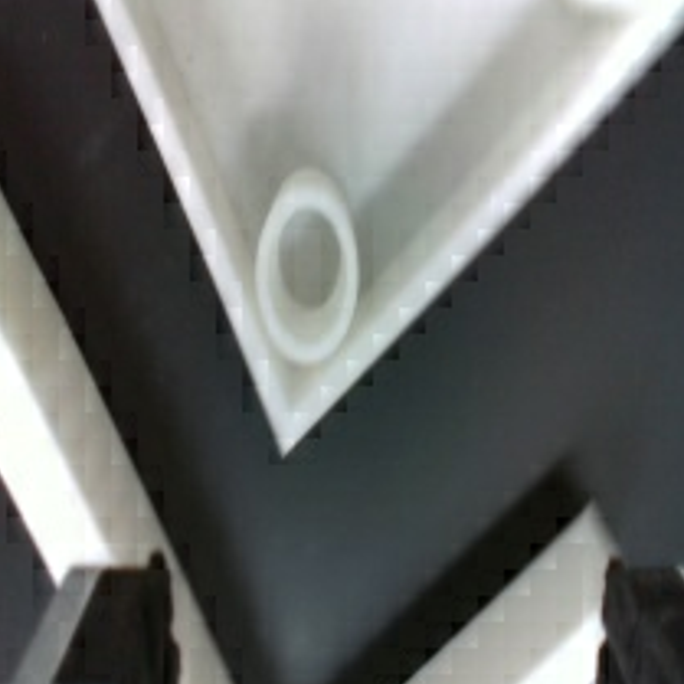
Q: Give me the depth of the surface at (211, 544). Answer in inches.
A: 8.2in
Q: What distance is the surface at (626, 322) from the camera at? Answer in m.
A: 0.197m
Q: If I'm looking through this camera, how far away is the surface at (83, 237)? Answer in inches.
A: 7.3in
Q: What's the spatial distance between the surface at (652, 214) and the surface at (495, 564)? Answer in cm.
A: 9.7cm
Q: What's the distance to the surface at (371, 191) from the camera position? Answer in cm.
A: 18.4cm
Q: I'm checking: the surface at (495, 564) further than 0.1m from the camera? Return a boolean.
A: True
